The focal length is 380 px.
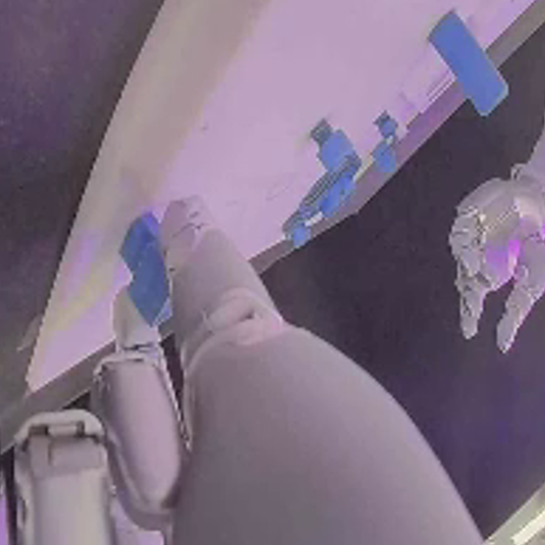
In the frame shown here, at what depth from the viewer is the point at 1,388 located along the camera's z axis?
0.138 meters

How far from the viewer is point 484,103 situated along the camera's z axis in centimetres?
14.8

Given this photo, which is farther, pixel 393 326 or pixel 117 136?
pixel 393 326

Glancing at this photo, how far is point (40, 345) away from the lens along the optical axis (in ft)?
0.453

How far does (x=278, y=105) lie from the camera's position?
0.113 meters

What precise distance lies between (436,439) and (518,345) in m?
0.378

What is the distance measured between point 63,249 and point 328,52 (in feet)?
0.304

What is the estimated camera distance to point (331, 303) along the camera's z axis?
1183 mm

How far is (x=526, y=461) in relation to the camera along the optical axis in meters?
1.170

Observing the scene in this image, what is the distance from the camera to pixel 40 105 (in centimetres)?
6.7

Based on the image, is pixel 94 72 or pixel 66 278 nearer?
pixel 94 72

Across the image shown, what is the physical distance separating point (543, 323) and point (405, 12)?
133.3cm

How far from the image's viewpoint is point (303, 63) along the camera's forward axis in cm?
10.1

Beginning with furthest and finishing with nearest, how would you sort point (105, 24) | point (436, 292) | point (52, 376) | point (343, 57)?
point (436, 292)
point (52, 376)
point (343, 57)
point (105, 24)

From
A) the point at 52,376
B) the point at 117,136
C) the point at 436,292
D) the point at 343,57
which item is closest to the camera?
the point at 117,136

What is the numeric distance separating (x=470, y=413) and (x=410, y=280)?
0.434 metres

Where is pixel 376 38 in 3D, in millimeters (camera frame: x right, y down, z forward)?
(35, -63, 120)

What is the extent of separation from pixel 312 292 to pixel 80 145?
3.659 feet

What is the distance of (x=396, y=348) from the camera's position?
118.1 cm

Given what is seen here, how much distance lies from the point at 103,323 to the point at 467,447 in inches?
53.44

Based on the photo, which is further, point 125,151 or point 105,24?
point 125,151

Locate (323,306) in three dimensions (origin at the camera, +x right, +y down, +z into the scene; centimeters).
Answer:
(15.9, 8.2, 118.7)

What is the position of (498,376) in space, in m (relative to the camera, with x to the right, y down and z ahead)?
(0.770, 0.248, 1.152)
